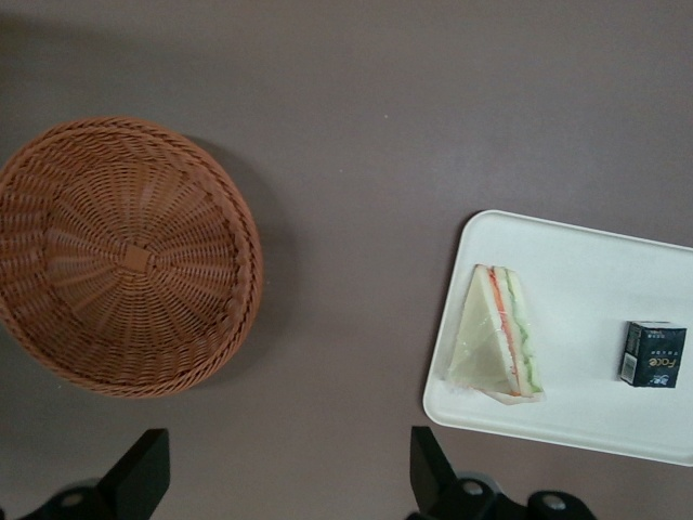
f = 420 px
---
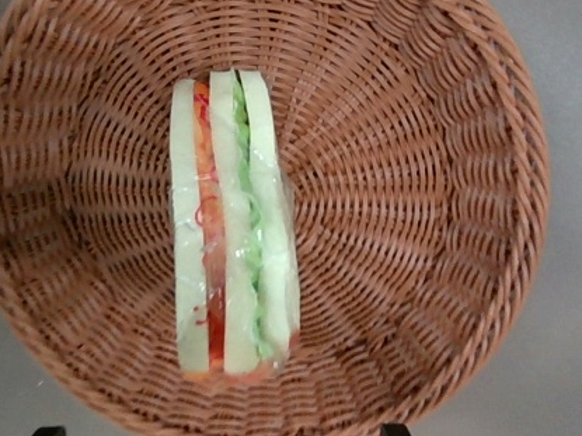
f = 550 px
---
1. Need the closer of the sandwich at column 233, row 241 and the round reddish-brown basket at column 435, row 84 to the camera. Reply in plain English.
The sandwich.
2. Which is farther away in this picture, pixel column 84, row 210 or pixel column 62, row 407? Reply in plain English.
It's pixel column 62, row 407.
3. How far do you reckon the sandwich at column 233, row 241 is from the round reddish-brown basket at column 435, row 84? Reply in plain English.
They're about 138 millimetres apart.
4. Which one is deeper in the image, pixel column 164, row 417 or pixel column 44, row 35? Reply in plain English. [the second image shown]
It would be pixel column 164, row 417.
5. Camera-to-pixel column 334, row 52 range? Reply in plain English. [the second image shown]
Roughly 285 millimetres.
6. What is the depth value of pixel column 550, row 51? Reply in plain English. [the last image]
It's 294 millimetres away.
